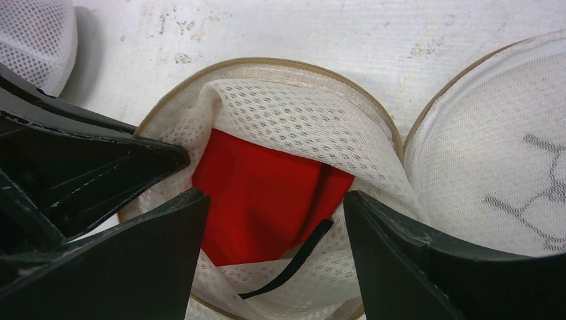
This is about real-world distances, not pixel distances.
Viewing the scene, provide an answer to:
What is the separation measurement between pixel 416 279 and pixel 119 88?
0.33m

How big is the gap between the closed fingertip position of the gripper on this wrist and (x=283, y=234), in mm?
26

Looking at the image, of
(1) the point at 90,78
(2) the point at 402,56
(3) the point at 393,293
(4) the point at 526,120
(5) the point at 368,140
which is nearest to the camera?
(3) the point at 393,293

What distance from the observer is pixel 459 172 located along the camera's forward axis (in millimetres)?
163

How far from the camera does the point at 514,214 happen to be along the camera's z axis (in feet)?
0.49

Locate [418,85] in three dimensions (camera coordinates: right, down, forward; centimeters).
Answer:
(8.5, -4.6, 17.8)

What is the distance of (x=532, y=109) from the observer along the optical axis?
0.15 meters

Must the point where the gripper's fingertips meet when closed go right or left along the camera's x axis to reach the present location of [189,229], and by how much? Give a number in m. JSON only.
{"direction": "left", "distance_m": 0.035}

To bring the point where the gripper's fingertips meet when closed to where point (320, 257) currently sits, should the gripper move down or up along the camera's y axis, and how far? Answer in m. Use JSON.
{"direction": "down", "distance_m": 0.035}

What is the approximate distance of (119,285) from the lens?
0.07m

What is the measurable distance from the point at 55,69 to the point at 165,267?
0.30 metres

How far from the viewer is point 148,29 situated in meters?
0.30

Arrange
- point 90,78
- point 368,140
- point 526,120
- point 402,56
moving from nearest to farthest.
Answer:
point 368,140 < point 526,120 < point 402,56 < point 90,78

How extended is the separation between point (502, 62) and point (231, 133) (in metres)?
0.16

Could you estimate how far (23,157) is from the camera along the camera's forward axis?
127 millimetres

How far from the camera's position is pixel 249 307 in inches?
6.64

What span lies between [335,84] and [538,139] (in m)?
0.11

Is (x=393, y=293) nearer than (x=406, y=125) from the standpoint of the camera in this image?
Yes

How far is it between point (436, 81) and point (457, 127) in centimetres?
3.1

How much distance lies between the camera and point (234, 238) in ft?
0.57

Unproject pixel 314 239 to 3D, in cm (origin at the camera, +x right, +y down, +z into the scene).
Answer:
(1.8, 4.3, 15.6)

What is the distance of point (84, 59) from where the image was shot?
0.35m

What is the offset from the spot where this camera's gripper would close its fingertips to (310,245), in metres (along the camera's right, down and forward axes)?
(0.019, 0.028, 0.008)

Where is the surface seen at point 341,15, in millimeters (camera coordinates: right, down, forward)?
(43, -104, 206)

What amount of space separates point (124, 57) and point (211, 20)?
4.66 inches

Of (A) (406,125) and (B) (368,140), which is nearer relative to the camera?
(B) (368,140)

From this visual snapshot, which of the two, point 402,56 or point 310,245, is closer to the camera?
point 310,245
